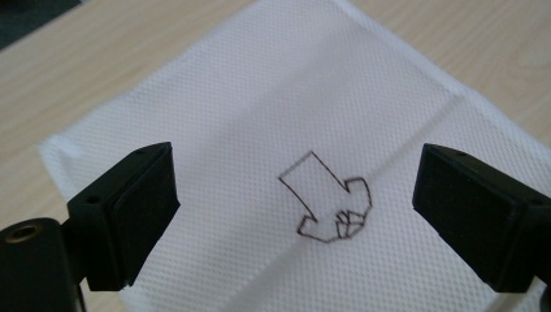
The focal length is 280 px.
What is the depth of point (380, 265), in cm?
19.3
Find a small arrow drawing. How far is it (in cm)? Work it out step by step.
Position in the image: (328, 198)
Edge pixels: (312, 151), (342, 239)
Span in pixels = √((342 - 312)² + (239 - 151)²) = 93 px
Actual span ≈ 6.9 cm
Depth = focal length · actual span / span in pixels = 280 · 6.9 / 93 = 20.8 cm
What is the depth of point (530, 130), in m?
0.221
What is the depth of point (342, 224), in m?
0.204
